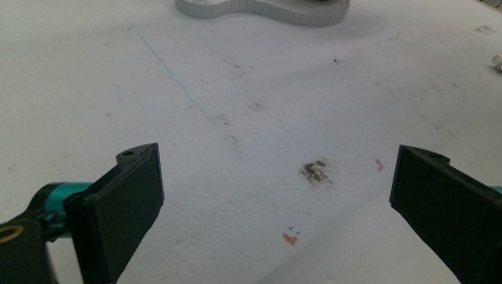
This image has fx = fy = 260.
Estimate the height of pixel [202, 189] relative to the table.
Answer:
about 0.0 in
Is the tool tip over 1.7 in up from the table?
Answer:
yes
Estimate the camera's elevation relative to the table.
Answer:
about 5.8 in
